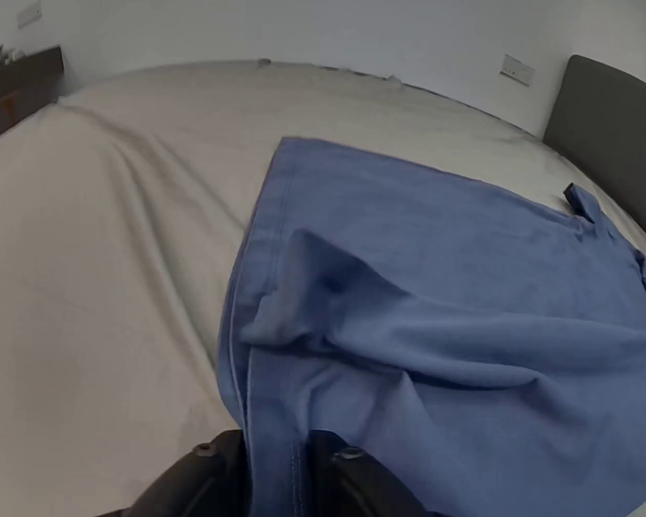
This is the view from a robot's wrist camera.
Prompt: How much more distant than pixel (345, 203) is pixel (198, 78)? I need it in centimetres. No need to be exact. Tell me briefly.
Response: Pixel (198, 78) is farther by 38 centimeters.

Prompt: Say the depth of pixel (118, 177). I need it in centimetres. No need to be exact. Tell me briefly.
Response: It's roughly 22 centimeters from the lens.

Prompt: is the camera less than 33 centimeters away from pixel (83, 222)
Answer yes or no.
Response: yes

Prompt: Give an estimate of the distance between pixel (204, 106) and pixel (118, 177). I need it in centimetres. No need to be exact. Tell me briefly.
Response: I'd say 26 centimeters.

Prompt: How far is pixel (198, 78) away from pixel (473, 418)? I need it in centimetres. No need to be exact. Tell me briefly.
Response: About 85 centimeters.

